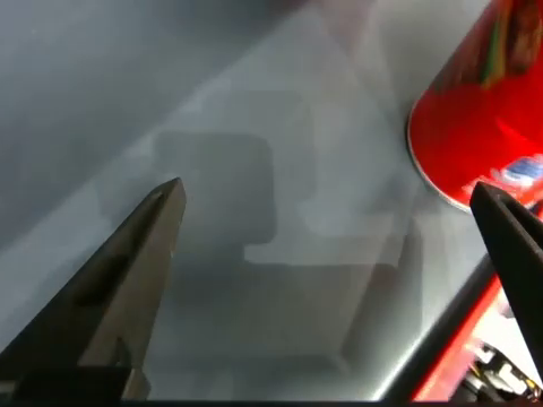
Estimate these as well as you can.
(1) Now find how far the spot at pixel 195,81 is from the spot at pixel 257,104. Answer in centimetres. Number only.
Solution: 2.9
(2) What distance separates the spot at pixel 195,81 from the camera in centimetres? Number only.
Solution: 16.3
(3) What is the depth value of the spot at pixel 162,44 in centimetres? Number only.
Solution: 16.9
